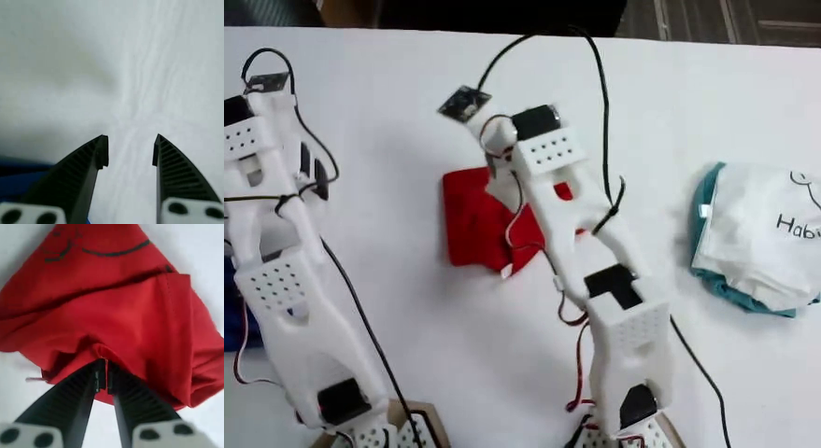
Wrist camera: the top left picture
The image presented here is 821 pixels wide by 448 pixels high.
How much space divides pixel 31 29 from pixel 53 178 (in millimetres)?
100

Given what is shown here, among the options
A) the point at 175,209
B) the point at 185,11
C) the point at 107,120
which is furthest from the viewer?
the point at 107,120

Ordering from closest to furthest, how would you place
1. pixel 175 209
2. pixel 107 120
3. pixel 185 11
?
pixel 175 209 < pixel 185 11 < pixel 107 120

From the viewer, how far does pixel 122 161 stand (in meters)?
0.180

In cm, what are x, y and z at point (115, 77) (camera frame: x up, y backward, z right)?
(2.5, -15.2, 0.3)

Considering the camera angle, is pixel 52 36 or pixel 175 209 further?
pixel 52 36

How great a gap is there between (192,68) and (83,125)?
0.301 ft

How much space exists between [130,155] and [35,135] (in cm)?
7.9

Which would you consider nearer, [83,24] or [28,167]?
[83,24]

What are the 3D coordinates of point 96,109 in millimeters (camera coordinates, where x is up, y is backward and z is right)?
(2, -162, -12)

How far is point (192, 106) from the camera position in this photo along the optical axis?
0.158 meters

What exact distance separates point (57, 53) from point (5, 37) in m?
0.035

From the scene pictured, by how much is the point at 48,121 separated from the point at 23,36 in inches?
2.49

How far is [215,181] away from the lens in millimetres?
186

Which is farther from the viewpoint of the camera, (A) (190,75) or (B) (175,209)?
(A) (190,75)

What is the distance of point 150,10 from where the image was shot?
0.134m

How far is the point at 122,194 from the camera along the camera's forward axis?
0.194m

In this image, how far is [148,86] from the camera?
0.153m

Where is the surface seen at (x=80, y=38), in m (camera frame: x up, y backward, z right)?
(0.049, -0.142, -0.021)

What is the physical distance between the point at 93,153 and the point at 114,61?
6.9 cm

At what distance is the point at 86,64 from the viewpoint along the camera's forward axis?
5.85 inches

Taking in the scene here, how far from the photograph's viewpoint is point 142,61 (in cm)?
14.7

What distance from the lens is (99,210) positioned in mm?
202
